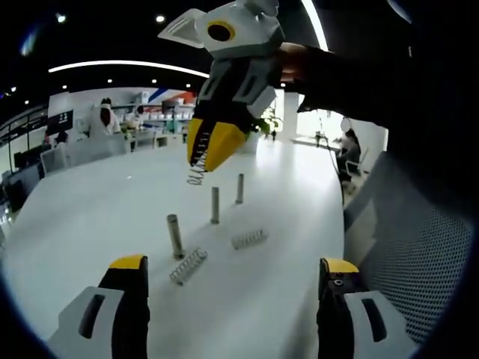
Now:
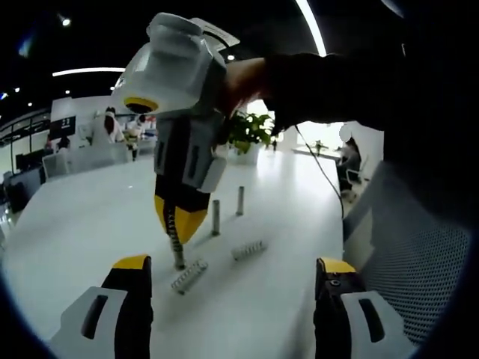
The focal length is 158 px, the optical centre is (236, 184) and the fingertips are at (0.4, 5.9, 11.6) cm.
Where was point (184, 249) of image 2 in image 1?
[183, 239]
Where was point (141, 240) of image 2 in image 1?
[141, 232]
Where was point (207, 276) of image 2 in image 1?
[206, 266]
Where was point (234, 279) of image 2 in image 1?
[234, 269]
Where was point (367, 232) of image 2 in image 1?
[368, 224]
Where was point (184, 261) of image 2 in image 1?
[182, 251]
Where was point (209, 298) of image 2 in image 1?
[209, 290]
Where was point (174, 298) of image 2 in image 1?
[173, 290]
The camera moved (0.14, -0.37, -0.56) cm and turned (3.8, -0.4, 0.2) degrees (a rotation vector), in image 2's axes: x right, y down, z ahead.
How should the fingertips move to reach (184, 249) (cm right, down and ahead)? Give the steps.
Same point in image 1: (183, 239)
Lens distortion: small
Without the rotation = (183, 239) rotated by (-3.8, 0.4, -0.2) degrees = (183, 251)
Disparity in y = 251 - 249 = 2 px, too small to triangulate
Estimated depth ≈ 20.6 cm
Right of the camera ≈ -7.6 cm
Down from the camera ≈ 9.3 cm
Offset = (right, down, depth) - fingertips = (-7.6, 9.3, 20.6) - (0.4, 5.9, 11.6) = (-8.0, 3.4, 9.0) cm
Would the fingertips close on that exact spot? no
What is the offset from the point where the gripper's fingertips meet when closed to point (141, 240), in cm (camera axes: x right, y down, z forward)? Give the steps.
Same point in image 1: (141, 232)
Lens distortion: too large to triangulate
Estimated depth ≈ 20.8 cm
Right of the camera ≈ -15.3 cm
Down from the camera ≈ 8.9 cm
Offset = (right, down, depth) - fingertips = (-15.3, 8.9, 20.8) - (0.4, 5.9, 11.6) = (-15.7, 3.0, 9.2) cm
Would the fingertips close on that exact spot? no
